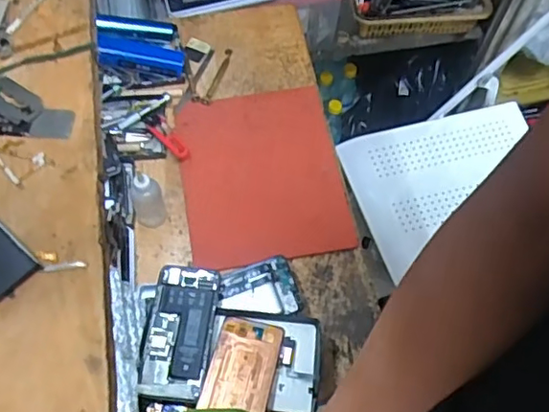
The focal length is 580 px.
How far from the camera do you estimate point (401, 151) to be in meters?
1.119

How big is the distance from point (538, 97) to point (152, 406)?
1.113 meters

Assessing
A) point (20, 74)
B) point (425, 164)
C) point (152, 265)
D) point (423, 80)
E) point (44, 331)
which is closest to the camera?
point (44, 331)

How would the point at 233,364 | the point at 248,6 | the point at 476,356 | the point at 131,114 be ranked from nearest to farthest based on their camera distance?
the point at 476,356 < the point at 233,364 < the point at 131,114 < the point at 248,6

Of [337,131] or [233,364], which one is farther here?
[337,131]

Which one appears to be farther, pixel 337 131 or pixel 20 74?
pixel 337 131

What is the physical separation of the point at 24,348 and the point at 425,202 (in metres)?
0.901

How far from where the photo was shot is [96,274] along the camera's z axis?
0.282m

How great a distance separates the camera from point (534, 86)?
1.302 meters

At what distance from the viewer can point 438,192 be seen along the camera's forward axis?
3.564ft

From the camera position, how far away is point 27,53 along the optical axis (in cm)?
33.7

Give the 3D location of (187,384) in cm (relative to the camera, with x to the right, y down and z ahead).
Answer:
(-9.1, 18.7, 60.8)

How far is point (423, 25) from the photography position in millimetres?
1061

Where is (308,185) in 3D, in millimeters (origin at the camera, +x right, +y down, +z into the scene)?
(45, -27, 752)

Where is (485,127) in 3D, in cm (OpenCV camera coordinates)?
(41.3, -15.3, 114.0)

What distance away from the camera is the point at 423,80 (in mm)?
1289

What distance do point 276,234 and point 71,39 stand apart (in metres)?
0.427

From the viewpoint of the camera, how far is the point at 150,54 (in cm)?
76.5

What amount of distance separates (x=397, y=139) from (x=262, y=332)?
0.601 metres

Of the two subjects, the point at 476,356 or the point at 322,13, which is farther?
the point at 322,13

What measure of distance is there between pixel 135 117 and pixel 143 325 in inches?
10.97

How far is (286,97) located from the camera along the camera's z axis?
80.6cm

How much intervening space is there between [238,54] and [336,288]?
0.371 meters
